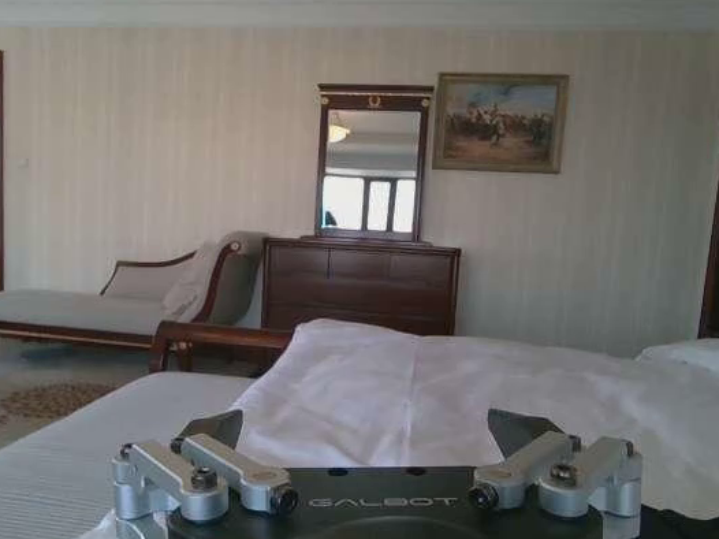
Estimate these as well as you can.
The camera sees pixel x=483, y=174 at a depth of 3.49 metres.
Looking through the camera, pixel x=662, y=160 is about 3.40 metres away.
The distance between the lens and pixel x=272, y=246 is 3.15 metres.
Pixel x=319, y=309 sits 3.14 metres from the camera.
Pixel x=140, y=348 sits 3.00 metres from the camera.
